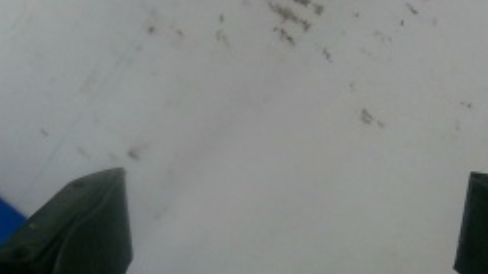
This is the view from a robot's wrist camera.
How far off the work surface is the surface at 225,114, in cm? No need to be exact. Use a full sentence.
Relative to the work surface, the height of the surface at 225,114 is 0 cm.
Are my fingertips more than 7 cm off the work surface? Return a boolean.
true
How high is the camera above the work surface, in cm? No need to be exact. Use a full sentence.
The lens's height over the work surface is 26 cm.
